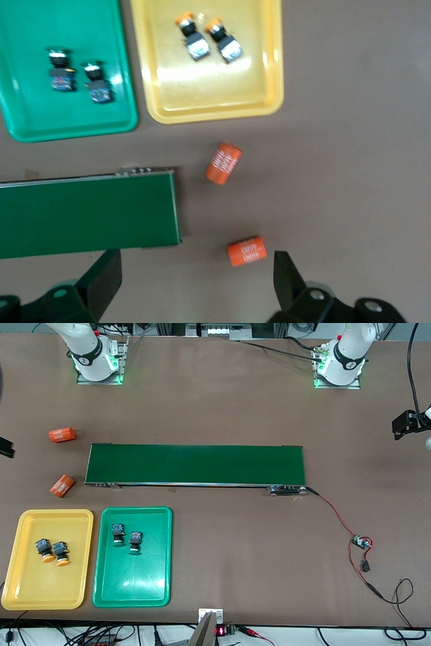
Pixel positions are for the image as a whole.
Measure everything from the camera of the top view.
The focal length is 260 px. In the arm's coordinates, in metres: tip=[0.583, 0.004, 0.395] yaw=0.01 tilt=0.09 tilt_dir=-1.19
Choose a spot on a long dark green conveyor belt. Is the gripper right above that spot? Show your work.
Long dark green conveyor belt: pixel (87, 215)
Where the gripper would land: (203, 153)
Offset right in the image ≈ -0.227 m
Offset up in the image ≈ -0.108 m
Image right, in the arm's axes = (cos(yaw), sin(yaw)) = (cos(0.01), sin(0.01)) = (1.000, 0.010)
Image up, in the arm's axes = (-sin(yaw), cos(yaw)) = (-0.010, 1.000)
Move = offset right * image right + offset up * image up = -0.227 * (1.000, 0.010) + (-0.108) * (-0.010, 1.000) = (-0.226, -0.110) m
Target = tip + move = (0.583, 0.004) + (-0.226, -0.110) = (0.357, -0.106) m
Length of the move = sqrt((-0.226)^2 + (-0.110)^2) = 0.251 m
Lined up (within 0.02 m)? 0.251 >= 0.02, so no
